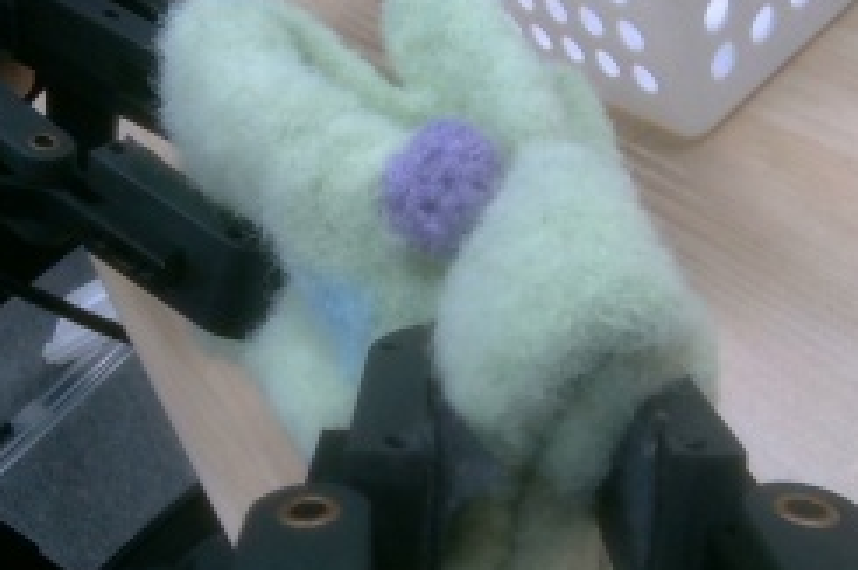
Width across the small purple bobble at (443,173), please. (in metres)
0.012 metres
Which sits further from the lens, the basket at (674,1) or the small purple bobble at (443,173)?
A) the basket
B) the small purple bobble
A
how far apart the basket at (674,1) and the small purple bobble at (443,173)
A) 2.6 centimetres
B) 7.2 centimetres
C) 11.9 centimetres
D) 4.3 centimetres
C
